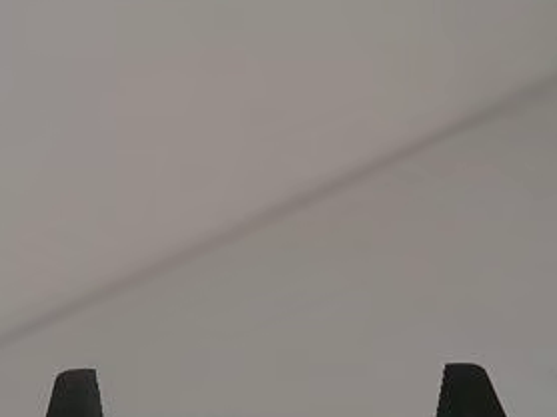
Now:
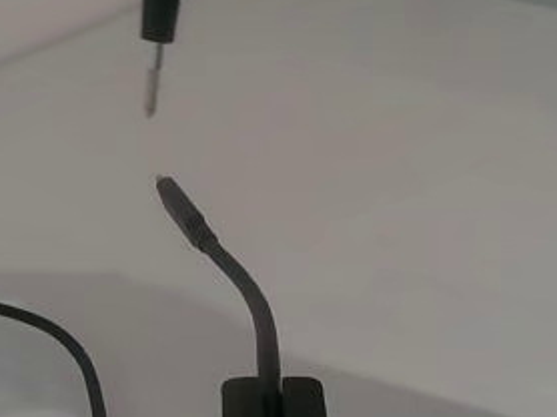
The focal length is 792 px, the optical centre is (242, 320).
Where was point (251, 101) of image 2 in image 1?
out of view
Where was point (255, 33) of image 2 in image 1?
out of view
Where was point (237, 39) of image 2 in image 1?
out of view
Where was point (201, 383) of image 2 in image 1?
out of view
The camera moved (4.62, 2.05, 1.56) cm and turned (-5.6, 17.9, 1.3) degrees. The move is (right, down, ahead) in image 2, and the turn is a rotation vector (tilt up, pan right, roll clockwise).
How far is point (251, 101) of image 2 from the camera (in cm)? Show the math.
Match in image 1: out of view, so can't triangulate
Depth ~ 50.8 cm
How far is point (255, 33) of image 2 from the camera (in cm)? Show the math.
Match in image 1: out of view, so can't triangulate
Depth ~ 60.5 cm
